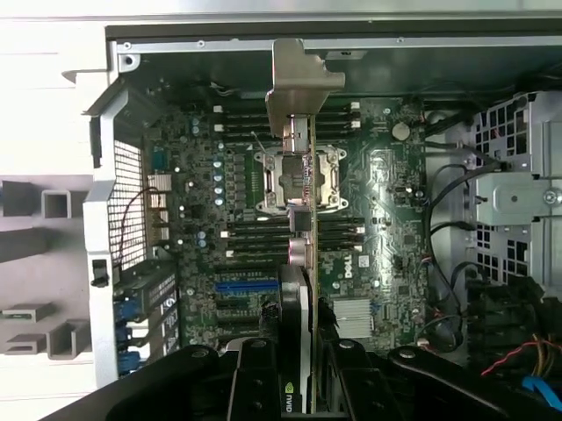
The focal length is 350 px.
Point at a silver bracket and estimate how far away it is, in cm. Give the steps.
Pixel: (512, 197)
Opposite edges: (517, 172), (519, 223)
Size in pixels = √((519 - 517)² + (223 - 172)²) = 51 px
Actual size ≈ 4.8 cm
Depth = focal length · actual size / size in pixels = 350 · 4.8 / 51 = 32.9 cm
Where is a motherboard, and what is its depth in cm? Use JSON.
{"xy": [225, 181], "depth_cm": 38.4}
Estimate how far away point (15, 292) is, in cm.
39.5
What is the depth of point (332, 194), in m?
0.39
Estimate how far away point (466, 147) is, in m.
0.40
